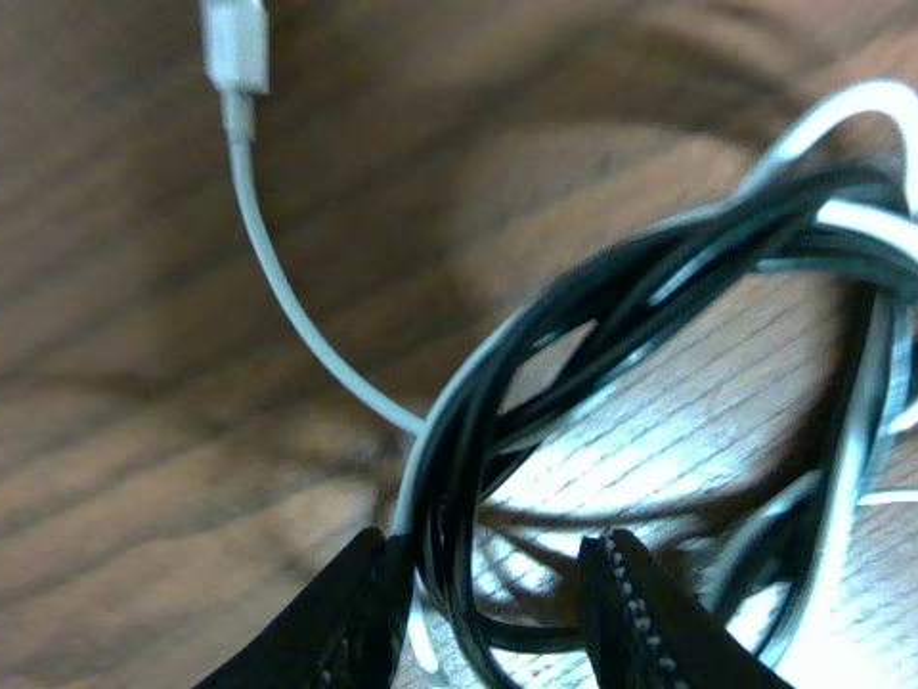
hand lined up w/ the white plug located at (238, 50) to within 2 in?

Nope

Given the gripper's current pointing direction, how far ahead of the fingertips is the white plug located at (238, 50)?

0.050 m

